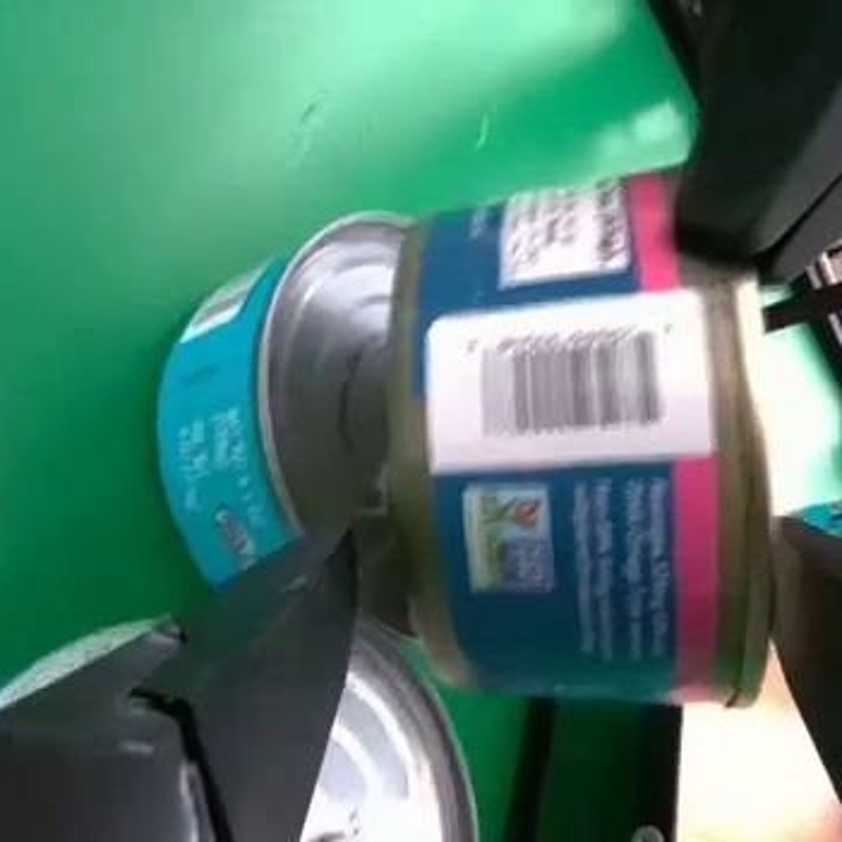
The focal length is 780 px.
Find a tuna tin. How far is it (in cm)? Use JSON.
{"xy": [581, 480], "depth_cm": 8.9}
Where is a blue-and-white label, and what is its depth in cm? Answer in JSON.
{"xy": [214, 461], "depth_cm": 12.4}
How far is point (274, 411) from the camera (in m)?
0.120
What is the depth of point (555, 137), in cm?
30.4
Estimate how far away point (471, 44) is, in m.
0.263
